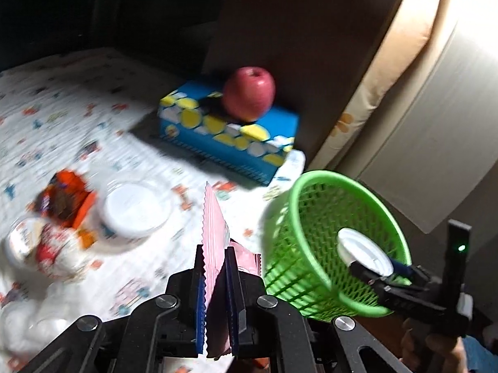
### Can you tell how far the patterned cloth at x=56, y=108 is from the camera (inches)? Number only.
17.3

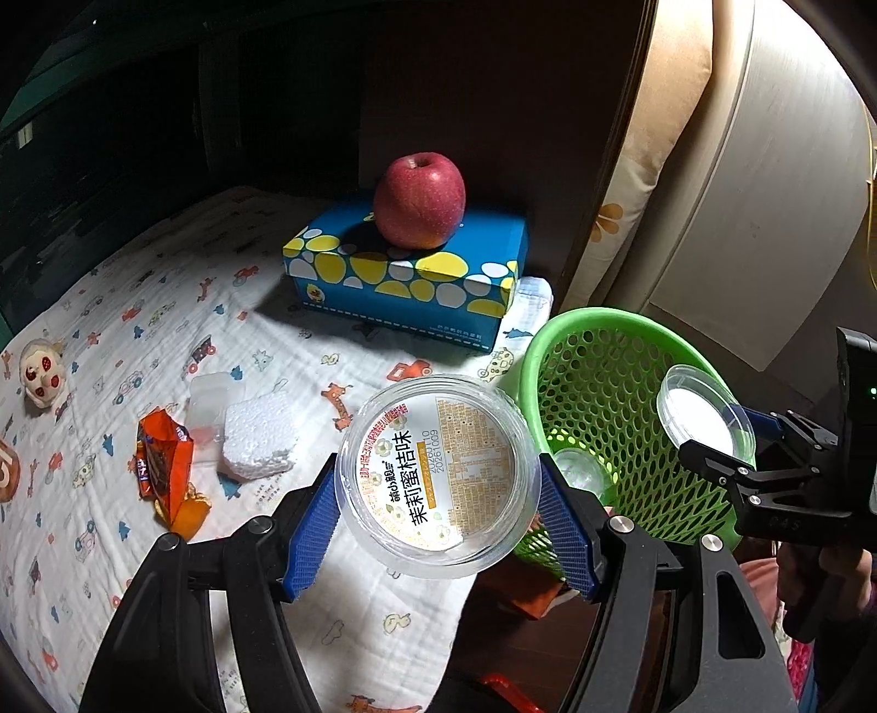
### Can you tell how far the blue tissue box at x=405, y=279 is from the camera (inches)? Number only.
11.0

